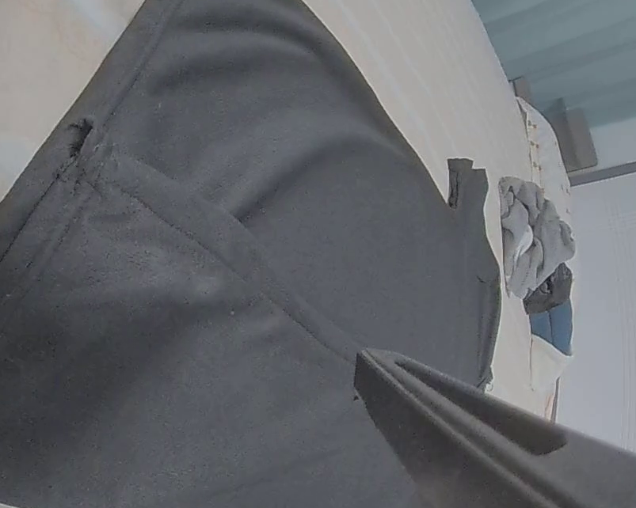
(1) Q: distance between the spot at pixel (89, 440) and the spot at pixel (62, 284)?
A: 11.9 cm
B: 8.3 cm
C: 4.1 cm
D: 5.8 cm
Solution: D
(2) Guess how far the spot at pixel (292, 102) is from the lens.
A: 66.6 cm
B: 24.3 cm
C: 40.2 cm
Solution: B
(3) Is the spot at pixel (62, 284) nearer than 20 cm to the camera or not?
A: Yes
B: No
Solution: A
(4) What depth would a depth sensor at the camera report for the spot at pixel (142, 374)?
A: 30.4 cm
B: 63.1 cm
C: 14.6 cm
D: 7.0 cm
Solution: C
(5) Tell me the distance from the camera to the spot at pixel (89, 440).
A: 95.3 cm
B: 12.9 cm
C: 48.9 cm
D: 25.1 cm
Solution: B
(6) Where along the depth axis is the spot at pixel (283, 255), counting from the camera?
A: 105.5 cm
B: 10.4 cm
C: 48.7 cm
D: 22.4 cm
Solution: D
